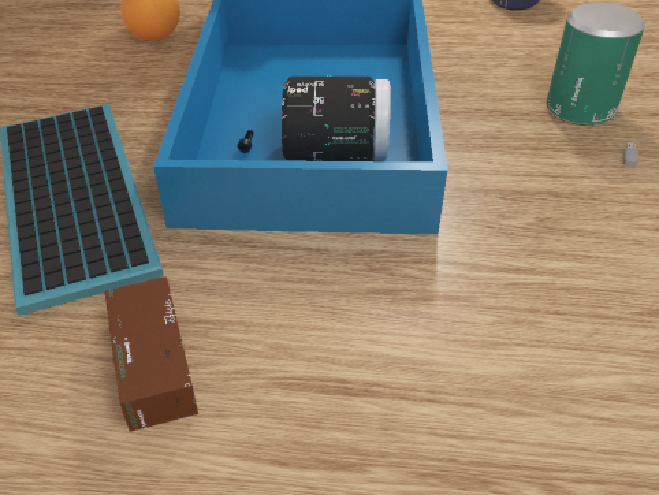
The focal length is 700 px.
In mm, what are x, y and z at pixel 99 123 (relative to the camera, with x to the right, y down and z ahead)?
(-264, -142, 779)

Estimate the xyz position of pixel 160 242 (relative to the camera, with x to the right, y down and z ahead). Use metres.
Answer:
(-0.162, -0.005, 0.656)

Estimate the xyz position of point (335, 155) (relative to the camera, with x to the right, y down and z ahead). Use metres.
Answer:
(0.005, -0.092, 0.701)

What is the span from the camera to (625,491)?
0.483 metres

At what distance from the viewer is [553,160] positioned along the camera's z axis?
29.51 inches

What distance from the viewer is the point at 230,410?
521 mm

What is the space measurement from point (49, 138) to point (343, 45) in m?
0.402

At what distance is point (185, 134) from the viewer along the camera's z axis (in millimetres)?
694

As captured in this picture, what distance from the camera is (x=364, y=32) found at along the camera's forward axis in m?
0.922

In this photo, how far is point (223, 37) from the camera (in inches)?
35.28

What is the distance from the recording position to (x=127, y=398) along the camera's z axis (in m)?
0.483

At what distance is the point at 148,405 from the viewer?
492 millimetres

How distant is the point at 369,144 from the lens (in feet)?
2.266
